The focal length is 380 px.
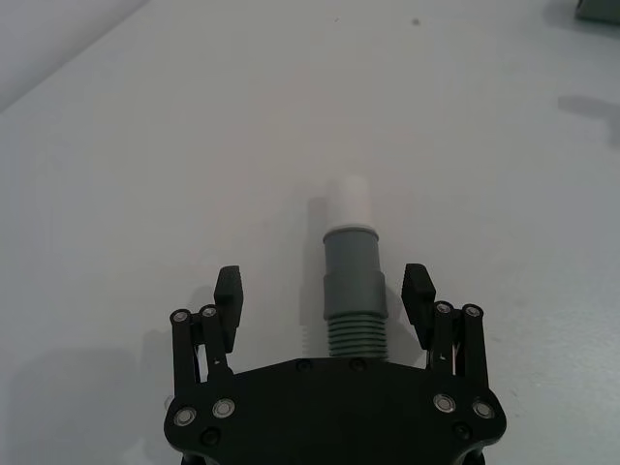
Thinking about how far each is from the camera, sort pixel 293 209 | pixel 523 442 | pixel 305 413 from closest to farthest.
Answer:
pixel 305 413, pixel 523 442, pixel 293 209

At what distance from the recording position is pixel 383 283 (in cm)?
16.5

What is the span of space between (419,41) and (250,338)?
0.214 meters

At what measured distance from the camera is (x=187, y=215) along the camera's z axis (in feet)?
0.715

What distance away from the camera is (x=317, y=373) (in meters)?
0.109

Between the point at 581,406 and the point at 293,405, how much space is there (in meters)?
0.136

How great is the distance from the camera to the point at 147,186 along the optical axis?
0.752ft

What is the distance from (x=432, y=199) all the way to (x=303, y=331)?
96 mm

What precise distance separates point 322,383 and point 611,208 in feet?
0.612

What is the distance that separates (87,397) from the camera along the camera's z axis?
0.184 m

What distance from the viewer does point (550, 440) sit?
15.5cm

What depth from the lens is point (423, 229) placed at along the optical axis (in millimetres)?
195

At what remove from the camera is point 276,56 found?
10.11 inches

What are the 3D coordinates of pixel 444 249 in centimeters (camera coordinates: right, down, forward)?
(6.8, 0.8, 19.0)

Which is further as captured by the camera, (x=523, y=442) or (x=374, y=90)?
(x=374, y=90)

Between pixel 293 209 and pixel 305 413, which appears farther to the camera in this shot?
pixel 293 209

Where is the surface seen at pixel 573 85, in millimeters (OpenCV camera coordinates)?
(162, -91, 231)

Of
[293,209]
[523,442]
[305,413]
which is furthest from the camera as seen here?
[293,209]

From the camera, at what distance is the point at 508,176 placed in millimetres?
206

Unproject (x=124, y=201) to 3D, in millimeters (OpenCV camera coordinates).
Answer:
(-110, -19, 227)

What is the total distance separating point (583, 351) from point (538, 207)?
0.072 metres
